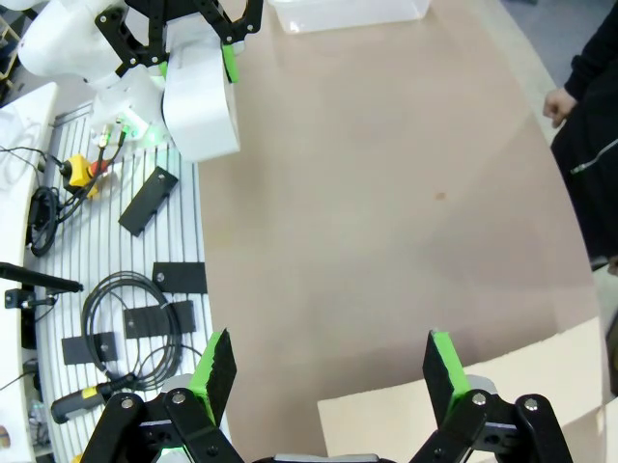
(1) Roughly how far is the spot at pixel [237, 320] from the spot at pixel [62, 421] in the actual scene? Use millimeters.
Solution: roughly 519 mm
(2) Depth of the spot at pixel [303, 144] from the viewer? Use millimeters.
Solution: Maybe 531 mm.
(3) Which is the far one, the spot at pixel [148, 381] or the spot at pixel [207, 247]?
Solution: I'd go with the spot at pixel [148, 381].
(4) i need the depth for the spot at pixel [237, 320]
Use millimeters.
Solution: 468 mm or so.
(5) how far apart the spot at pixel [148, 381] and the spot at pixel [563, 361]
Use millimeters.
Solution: About 671 mm.
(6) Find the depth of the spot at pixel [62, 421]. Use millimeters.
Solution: I'd say 544 mm.
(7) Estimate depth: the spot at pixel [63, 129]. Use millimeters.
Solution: About 783 mm from the camera.
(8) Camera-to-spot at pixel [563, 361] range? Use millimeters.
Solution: About 300 mm.
